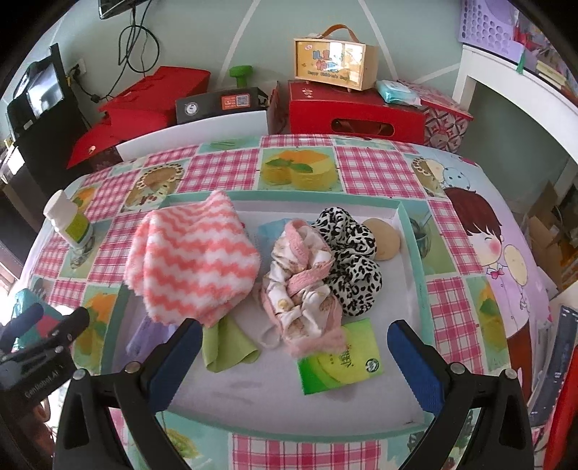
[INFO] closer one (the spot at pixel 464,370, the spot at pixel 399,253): The spot at pixel 464,370.
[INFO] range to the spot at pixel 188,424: 13.3 centimeters.
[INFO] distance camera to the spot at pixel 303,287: 15.4 centimeters.
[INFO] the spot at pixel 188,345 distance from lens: 8.5 centimeters.
